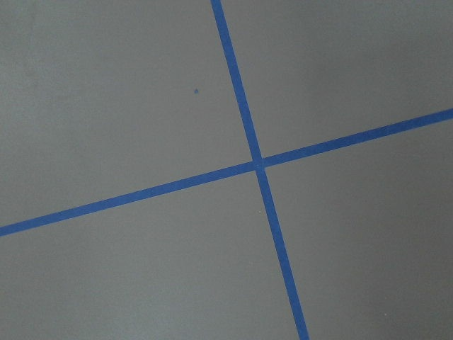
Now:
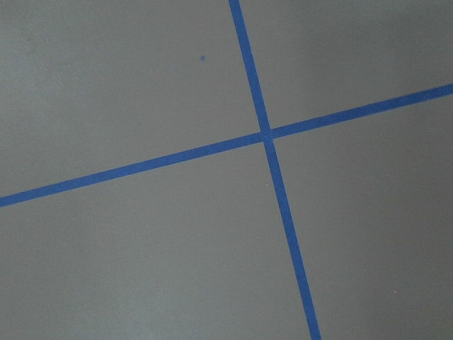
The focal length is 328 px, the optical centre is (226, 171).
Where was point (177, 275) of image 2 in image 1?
[174, 300]
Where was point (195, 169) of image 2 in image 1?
[190, 197]
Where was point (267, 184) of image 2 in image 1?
[260, 211]
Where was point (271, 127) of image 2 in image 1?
[262, 157]
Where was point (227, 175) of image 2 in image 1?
[221, 202]
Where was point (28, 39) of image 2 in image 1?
[30, 74]
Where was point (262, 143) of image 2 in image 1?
[254, 171]
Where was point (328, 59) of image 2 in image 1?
[316, 91]
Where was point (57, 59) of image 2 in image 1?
[57, 94]
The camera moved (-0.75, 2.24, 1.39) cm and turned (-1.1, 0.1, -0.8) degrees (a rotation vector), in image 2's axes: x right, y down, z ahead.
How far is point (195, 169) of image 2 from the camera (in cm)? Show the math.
Match in image 1: (190, 197)
Lens distortion: small
Corrected for the turn = (190, 197) rotated by (1.1, -0.1, 0.8) degrees = (189, 190)
Parallax in y = 190 - 169 = 21 px
Pixels from centre = 190 - 171 = 19 px
Depth = (focal length * move down - pixels from centre * move ahead) / parallax = (328 * 2.24 - 19 * 1.39) / 21 = (734.72 - 26.41) / 21 = 708.31 / 21 = 33.7 cm
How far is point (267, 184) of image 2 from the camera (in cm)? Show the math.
Match in image 1: (260, 211)
Lens distortion: small
Corrected for the turn = (260, 211) rotated by (1.1, -0.1, 0.8) degrees = (259, 205)
Parallax in y = 205 - 184 = 21 px
Pixels from centre = 205 - 171 = 34 px
Depth = (focal length * move down - pixels from centre * move ahead) / parallax = (328 * 2.24 - 34 * 1.39) / 21 = (734.72 - 47.26) / 21 = 687.46 / 21 = 32.7 cm
